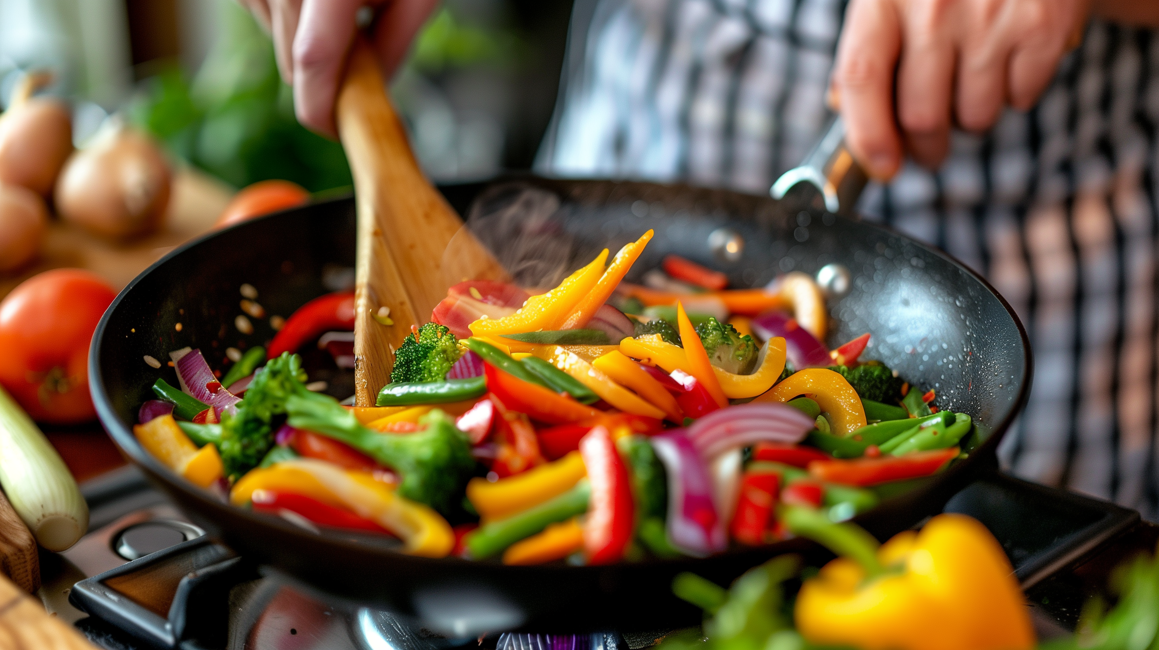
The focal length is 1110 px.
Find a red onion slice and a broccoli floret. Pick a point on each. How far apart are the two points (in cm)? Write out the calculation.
Red onion slice: at (748, 427), depth ≈ 32.2 cm
Broccoli floret: at (402, 453), depth ≈ 31.3 cm
Offset in the image plane ≈ 9.9 cm
Depth offset = 32.2 - 31.3 = 0.9 cm
Total distance = sqrt(offset in the image plane^2 + depth offset^2) = sqrt(9.9^2 + 0.9^2) = 9.9 cm
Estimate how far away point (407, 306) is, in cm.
45.7
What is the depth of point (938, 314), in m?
0.439
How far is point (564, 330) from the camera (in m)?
0.395
